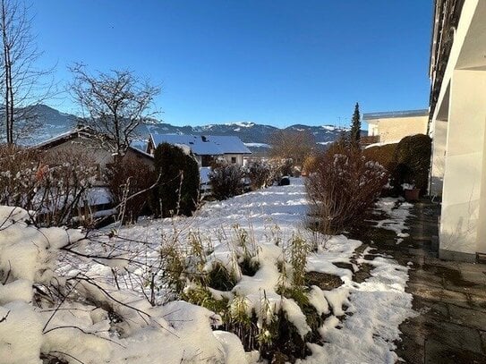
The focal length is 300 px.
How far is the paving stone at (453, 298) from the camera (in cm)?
314.6
